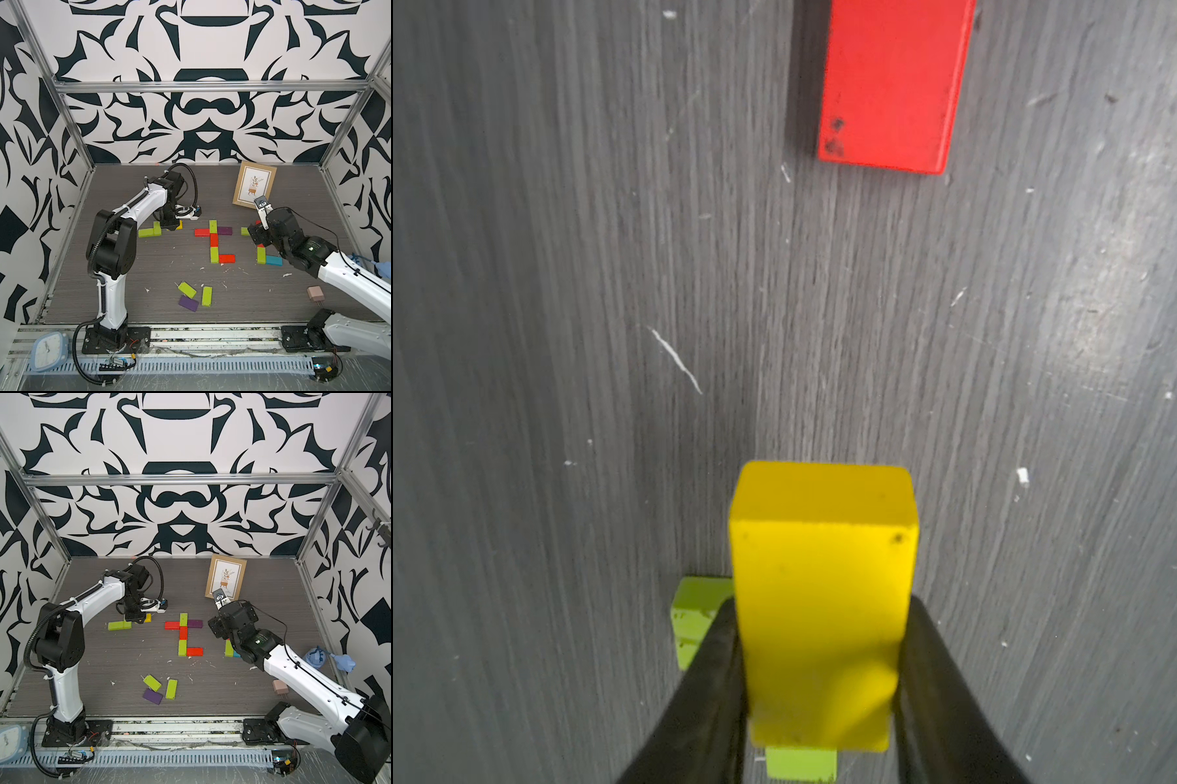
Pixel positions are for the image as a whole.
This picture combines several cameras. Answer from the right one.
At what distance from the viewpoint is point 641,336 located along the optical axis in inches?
5.34

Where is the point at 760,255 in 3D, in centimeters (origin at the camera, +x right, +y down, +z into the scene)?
(-0.6, -3.6, 12.2)

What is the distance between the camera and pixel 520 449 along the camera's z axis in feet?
0.52

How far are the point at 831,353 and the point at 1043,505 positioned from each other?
0.285ft

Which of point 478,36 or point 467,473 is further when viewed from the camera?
point 467,473

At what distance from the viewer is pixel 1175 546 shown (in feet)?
0.47

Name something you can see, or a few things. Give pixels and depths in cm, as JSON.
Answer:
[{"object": "yellow block", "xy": [821, 596], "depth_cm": 7.3}, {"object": "red block", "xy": [895, 81], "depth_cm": 8.9}]

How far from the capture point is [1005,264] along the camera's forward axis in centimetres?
11.5

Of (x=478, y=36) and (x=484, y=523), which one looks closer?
(x=478, y=36)

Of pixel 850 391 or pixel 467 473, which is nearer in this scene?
pixel 850 391

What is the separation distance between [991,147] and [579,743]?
0.29 metres

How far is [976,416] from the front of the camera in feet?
0.43

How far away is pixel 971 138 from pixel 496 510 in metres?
0.19

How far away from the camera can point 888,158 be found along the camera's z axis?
95 millimetres

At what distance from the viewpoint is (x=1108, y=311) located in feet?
0.38

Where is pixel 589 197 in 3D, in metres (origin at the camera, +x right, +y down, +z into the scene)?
(-0.053, -0.050, 0.122)

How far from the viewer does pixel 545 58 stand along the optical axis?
0.360ft

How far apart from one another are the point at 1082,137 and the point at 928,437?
0.280 ft
